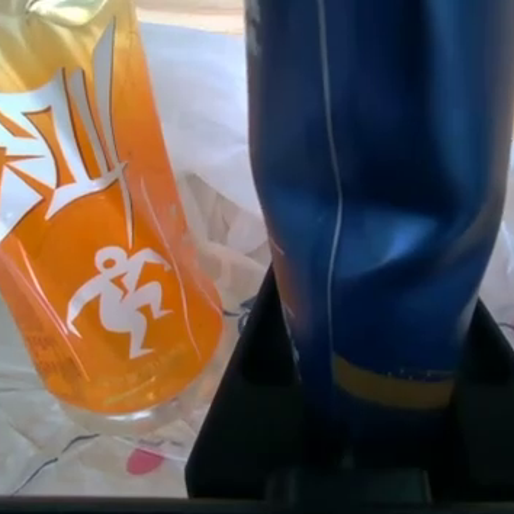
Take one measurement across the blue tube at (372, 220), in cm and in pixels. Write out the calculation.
Actual size ≈ 2.8 cm
Endpoints: (266, 220), (498, 220)
Size in pixels = 498 - 266 = 232 px
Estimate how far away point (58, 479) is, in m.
0.172
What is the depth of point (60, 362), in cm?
15.8
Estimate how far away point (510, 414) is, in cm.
7.5
